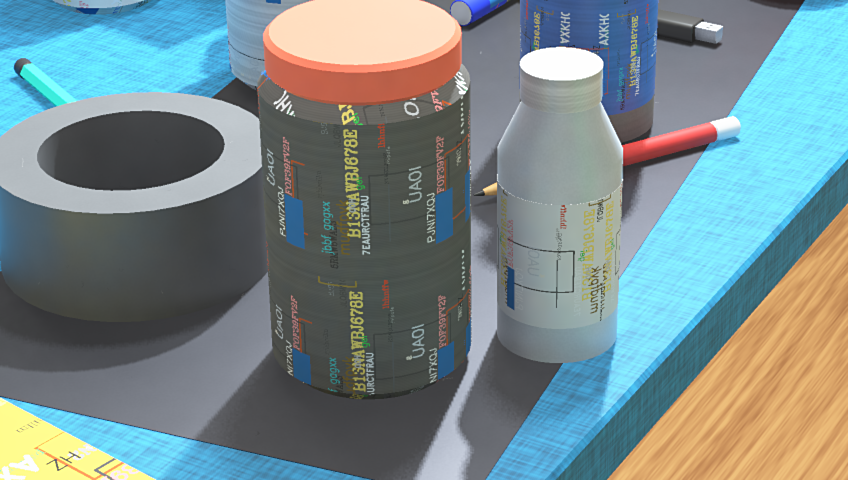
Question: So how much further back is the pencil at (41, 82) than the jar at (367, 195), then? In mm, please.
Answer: approx. 290 mm

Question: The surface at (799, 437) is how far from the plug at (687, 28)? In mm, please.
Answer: approx. 992 mm

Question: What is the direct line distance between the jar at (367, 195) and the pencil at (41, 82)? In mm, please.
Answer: approx. 340 mm

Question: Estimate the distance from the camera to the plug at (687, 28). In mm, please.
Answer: approx. 1048 mm

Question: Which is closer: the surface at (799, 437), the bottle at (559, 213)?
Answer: the bottle at (559, 213)

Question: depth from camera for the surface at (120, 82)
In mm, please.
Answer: approx. 1020 mm

